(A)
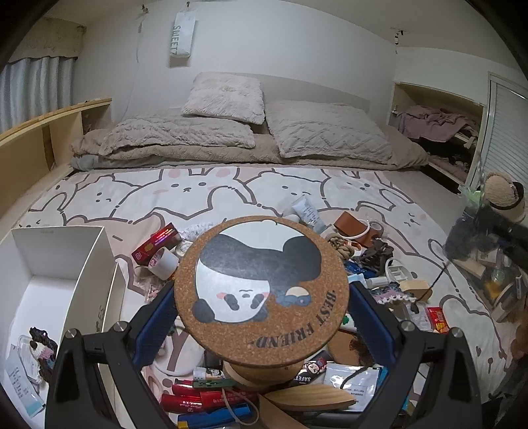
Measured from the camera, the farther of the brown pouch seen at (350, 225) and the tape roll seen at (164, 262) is the brown pouch.
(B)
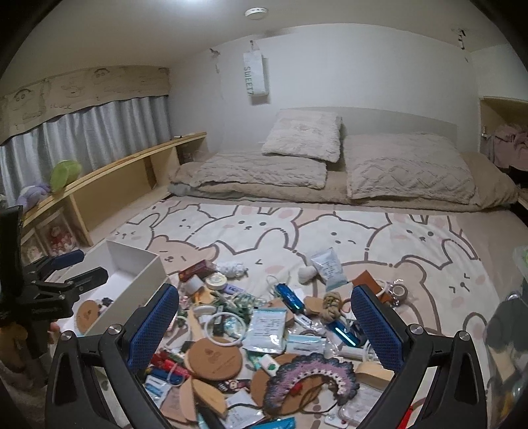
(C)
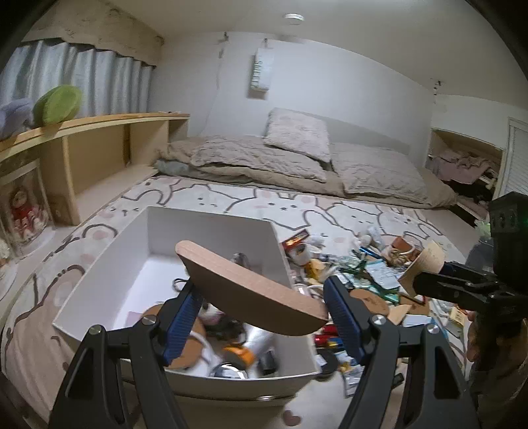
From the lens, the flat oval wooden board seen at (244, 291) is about 9.7cm away.
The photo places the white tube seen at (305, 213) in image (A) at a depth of 44.0cm.
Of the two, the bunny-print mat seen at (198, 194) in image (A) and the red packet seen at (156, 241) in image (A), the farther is the bunny-print mat.
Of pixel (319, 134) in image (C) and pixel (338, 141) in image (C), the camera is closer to pixel (319, 134) in image (C).
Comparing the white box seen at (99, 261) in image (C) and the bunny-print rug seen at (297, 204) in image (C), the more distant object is the bunny-print rug.
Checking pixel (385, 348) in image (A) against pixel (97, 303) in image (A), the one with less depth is pixel (385, 348) in image (A).
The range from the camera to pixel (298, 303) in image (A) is 9.2cm.
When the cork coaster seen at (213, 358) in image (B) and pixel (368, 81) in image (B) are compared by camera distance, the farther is pixel (368, 81) in image (B).
